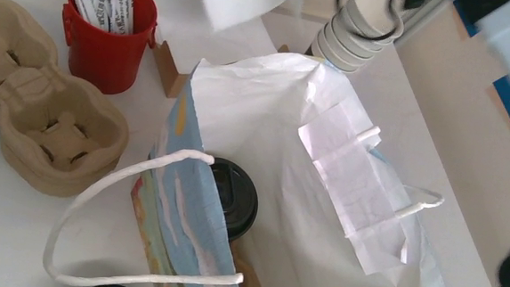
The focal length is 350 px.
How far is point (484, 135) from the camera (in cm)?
70.9
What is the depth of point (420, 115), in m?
0.771
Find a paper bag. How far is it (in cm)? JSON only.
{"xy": [241, 112], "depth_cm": 31.9}
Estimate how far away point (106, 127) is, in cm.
37.7
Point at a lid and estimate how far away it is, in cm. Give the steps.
Position in the image: (236, 188)
Edge pixels: (229, 161), (246, 230)
Size in pixels = √((246 - 229)² + (230 - 161)²) = 71 px
Actual size ≈ 7.1 cm
Distance = focal length · actual size / size in pixels = 350 · 7.1 / 71 = 35.0 cm
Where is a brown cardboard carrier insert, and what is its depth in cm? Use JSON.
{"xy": [63, 132], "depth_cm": 37.8}
